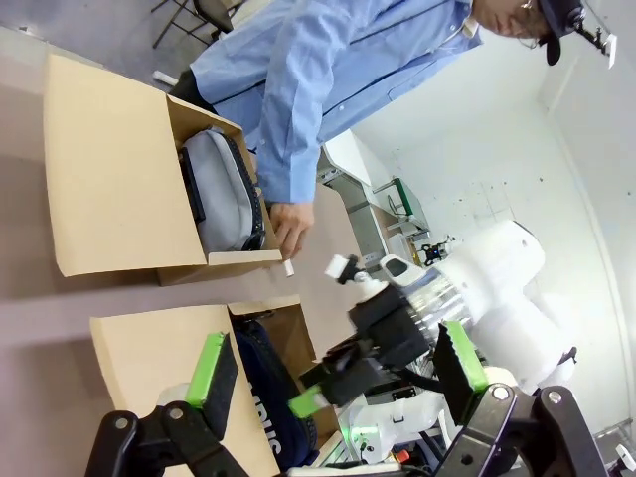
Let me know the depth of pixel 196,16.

81.1 in

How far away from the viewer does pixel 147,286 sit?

16.2 in

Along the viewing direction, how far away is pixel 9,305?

9.5 in

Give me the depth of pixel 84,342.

12.1 in

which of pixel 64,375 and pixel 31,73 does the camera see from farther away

Pixel 31,73

